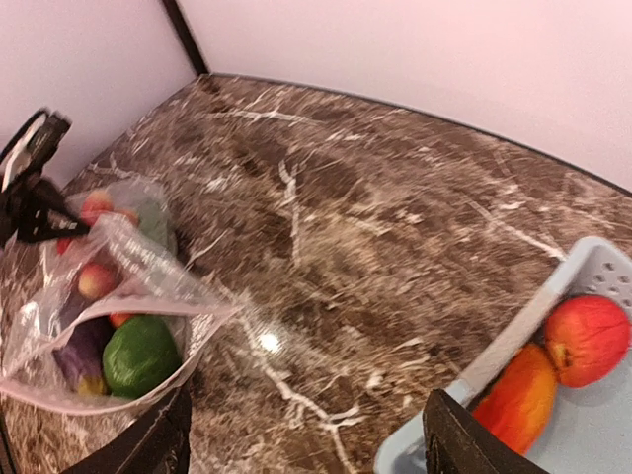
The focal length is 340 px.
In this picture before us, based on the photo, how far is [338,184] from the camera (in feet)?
1.26

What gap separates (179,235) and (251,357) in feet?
0.64

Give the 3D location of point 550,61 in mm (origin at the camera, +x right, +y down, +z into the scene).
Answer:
(270, -195, 272)

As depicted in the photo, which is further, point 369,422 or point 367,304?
point 367,304

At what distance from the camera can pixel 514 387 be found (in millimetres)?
174

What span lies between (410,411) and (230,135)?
45.5 centimetres

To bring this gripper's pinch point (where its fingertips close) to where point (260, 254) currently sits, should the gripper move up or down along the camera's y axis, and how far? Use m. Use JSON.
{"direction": "up", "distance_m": 0.035}

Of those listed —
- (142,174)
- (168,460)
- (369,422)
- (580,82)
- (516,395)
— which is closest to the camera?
(168,460)

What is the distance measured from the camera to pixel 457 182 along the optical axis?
0.34 metres

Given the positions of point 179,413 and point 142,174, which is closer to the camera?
point 179,413

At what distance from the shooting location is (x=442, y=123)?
0.41 m

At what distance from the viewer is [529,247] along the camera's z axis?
273 mm

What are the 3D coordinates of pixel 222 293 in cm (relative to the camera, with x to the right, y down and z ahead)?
(-8.4, 5.6, 33.0)

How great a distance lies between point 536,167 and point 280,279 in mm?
317

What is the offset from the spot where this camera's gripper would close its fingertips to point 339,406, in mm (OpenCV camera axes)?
(24, 78, 144)

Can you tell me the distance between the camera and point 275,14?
0.50 metres

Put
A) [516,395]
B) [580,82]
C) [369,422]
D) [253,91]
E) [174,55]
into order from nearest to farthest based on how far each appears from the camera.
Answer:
[516,395], [369,422], [580,82], [253,91], [174,55]

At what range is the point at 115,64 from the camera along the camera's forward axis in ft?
2.03

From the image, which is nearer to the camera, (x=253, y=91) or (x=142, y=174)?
(x=142, y=174)

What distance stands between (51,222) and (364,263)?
1.127 ft

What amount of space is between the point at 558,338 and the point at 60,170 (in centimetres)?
87.7

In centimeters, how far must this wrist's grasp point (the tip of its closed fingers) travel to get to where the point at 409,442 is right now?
8.6

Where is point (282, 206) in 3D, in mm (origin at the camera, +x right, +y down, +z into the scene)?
(-27, -35, 382)

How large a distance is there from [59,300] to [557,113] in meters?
0.60

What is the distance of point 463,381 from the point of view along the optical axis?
0.15 metres

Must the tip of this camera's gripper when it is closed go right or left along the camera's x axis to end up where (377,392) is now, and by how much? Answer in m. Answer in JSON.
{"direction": "right", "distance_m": 0.054}

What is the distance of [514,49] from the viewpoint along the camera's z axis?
0.29 meters
